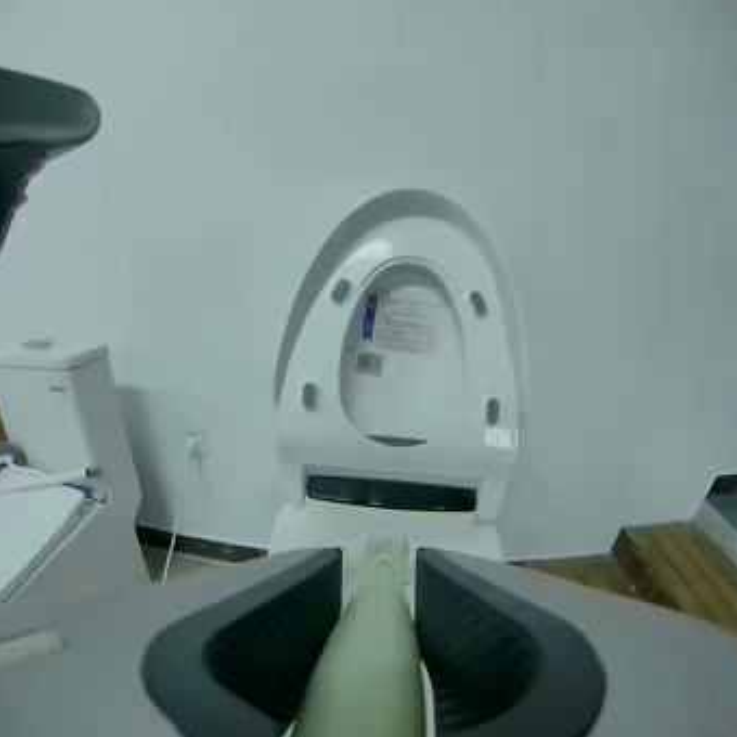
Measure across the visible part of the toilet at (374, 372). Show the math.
Actual size ~ 40.2 cm
Opposite edges: (276, 369), (523, 377)
Apparent size = sqrt((523 - 276)**2 + (377 - 369)**2) = 247 px
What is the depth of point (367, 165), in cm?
54.4
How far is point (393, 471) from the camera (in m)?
0.520
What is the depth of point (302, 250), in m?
0.597
